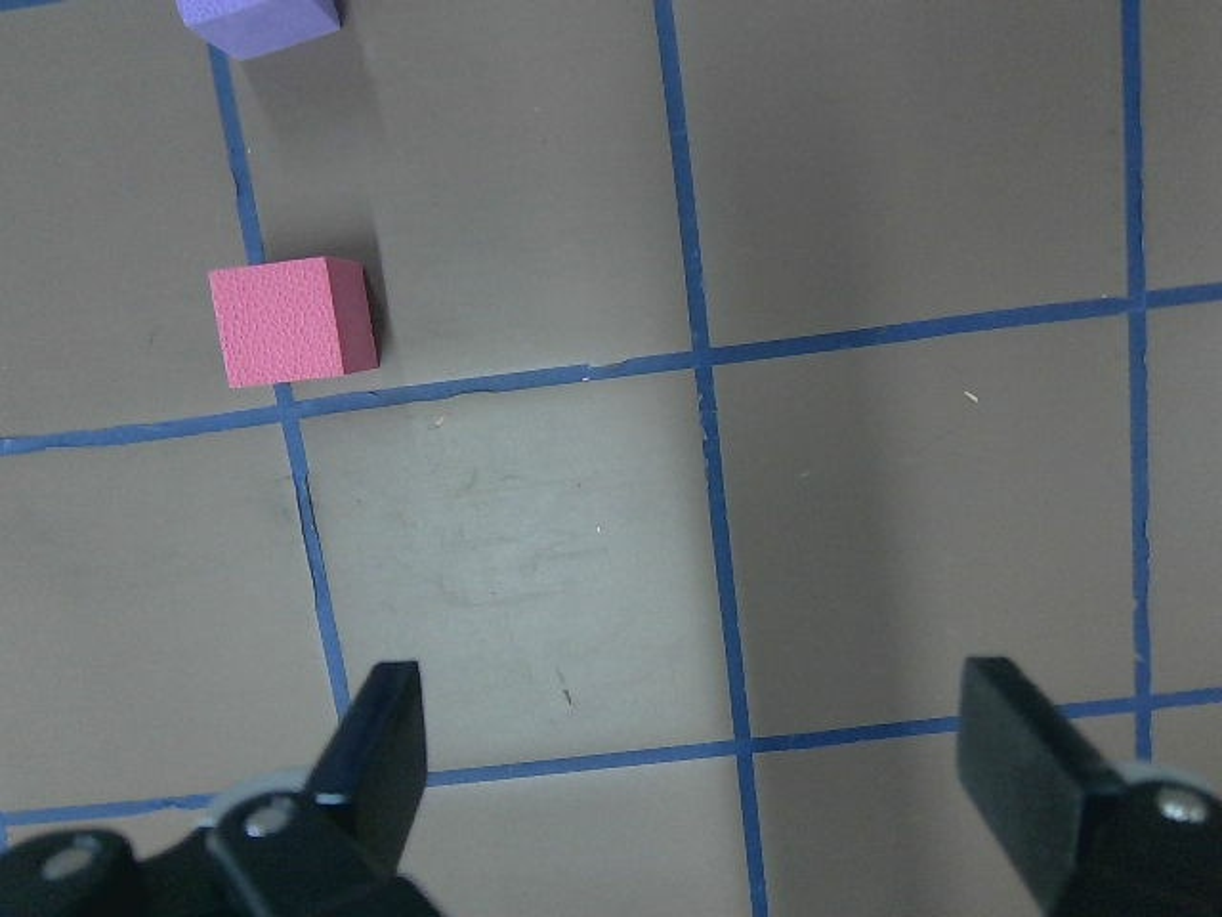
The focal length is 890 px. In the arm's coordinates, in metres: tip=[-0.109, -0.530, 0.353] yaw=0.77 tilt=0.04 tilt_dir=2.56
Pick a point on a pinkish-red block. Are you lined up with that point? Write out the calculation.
Pinkish-red block: at (294, 321)
Where the gripper would land: (667, 420)
Gap right in the image ≈ -0.185 m
Gap up in the image ≈ 0.059 m
Image right, in the arm's axes = (cos(yaw), sin(yaw)) = (cos(0.77), sin(0.77)) = (0.718, 0.696)
Image up, in the arm's axes = (-sin(yaw), cos(yaw)) = (-0.696, 0.718)
Move = gap right × image right + gap up × image up = -0.185 × (0.718, 0.696) + 0.059 × (-0.696, 0.718) = (-0.174, -0.086) m
Target = tip + move = (-0.109, -0.530) + (-0.174, -0.086) = (-0.283, -0.616) m
Length of the move = √((-0.174)² + (-0.086)²) = 0.194 m
Lined up (within 0.02 m)? 0.194 ≥ 0.02, so no
